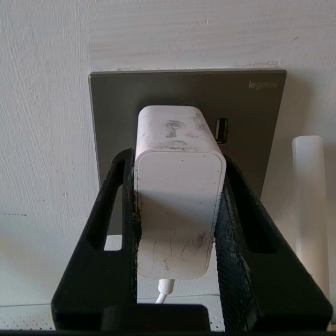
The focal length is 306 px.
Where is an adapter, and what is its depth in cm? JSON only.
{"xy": [179, 188], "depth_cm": 10.4}
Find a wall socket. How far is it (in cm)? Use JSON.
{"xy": [249, 122], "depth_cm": 14.3}
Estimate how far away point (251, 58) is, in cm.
13.5
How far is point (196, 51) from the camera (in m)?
0.133
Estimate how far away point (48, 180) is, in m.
0.163
